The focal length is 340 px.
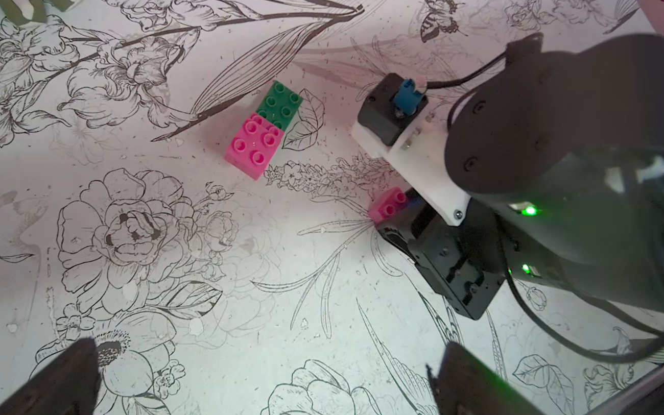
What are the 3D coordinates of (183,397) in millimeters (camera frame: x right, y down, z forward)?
(-110, 129, 251)

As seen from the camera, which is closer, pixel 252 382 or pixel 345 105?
pixel 252 382

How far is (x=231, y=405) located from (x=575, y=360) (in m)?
0.323

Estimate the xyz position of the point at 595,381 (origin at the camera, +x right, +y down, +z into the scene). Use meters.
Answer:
(0.238, 0.147, 0.391)

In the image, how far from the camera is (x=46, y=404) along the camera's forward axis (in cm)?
6.9

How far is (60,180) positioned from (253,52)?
7.98 inches

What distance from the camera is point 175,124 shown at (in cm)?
28.1

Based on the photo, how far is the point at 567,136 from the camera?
130 millimetres

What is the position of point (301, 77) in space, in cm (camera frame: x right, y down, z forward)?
(-3.2, -12.3, 33.7)

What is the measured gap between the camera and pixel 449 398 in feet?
0.340

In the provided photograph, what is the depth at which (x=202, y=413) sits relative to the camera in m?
0.255

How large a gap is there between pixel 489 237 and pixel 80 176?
11.68 inches

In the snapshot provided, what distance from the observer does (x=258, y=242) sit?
11.48 inches

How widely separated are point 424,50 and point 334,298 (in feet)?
0.912

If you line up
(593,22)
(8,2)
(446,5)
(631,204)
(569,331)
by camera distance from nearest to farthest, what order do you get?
(631,204), (8,2), (569,331), (446,5), (593,22)

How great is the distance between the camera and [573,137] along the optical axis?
0.128 meters

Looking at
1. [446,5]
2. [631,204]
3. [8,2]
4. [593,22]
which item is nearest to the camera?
[631,204]

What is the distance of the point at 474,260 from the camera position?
24.7 centimetres

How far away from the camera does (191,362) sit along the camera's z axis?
0.842 ft

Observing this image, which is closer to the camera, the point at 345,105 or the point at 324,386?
the point at 324,386

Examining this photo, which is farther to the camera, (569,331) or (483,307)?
(569,331)

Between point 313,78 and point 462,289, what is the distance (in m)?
0.220

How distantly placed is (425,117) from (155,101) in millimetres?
223
